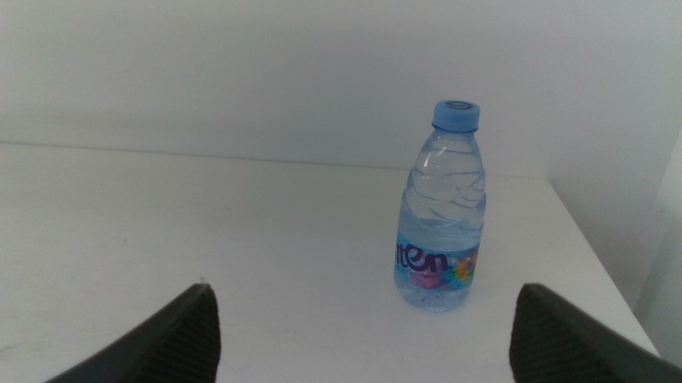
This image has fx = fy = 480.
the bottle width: 2.4 in
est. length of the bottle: 6.4 in
